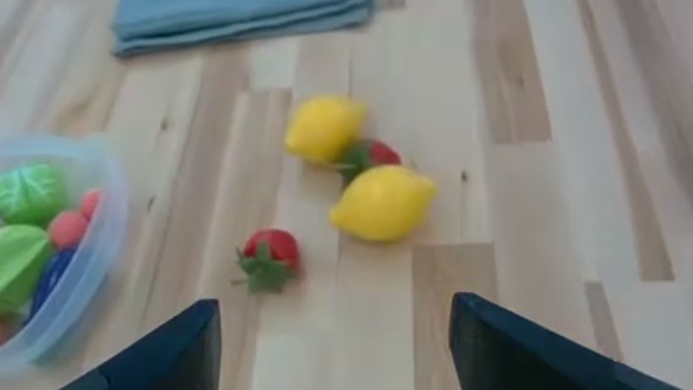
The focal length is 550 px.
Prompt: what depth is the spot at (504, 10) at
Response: 446 mm

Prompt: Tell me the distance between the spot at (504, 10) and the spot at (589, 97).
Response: 107 mm

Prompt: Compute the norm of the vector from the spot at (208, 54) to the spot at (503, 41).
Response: 239 mm

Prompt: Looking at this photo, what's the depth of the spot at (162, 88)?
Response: 453 mm

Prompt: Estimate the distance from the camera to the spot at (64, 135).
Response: 436 mm

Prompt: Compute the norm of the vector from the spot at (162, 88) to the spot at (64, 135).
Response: 91 mm

